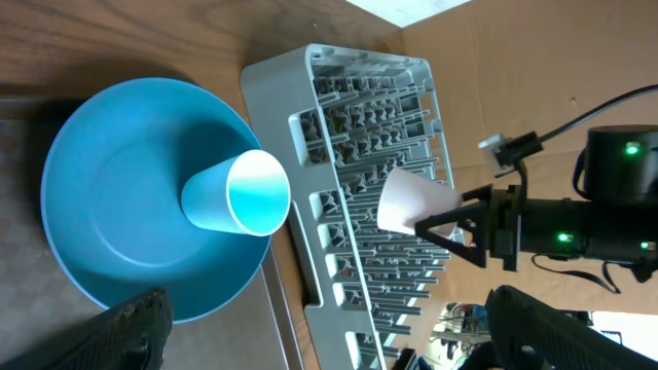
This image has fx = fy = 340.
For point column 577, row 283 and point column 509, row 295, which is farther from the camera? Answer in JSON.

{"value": "point column 577, row 283"}

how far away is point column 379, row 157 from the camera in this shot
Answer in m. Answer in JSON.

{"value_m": 0.644}

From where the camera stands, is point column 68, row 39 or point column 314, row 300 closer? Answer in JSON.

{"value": "point column 68, row 39"}

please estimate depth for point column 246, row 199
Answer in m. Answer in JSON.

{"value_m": 0.332}

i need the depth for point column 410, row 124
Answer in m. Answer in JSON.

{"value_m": 0.787}

